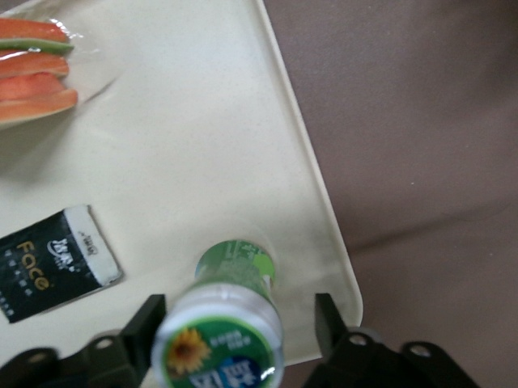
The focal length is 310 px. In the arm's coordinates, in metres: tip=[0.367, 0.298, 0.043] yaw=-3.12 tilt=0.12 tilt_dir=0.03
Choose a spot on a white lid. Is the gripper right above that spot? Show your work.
White lid: pixel (218, 349)
Going straight down, the gripper lands at: (243, 301)
Offset right in the picture ≈ -0.002 m
Offset up in the picture ≈ -0.001 m
Picture right, in the arm's axes = (cos(yaw), sin(yaw)) = (cos(-3.12), sin(-3.12)) = (-1.000, -0.022)
Picture up, in the arm's axes = (-sin(yaw), cos(yaw)) = (0.022, -1.000)
Move = offset right * picture right + offset up * picture up = -0.002 * (-1.000, -0.022) + (-0.001) * (0.022, -1.000) = (0.002, 0.001) m
Goal = tip + move = (0.367, 0.298) + (0.002, 0.001) = (0.369, 0.299) m
Distance to move = sqrt(0.002^2 + 0.001^2) = 0.002 m
Lined up (within 0.02 m)? 0.002 < 0.02, so yes
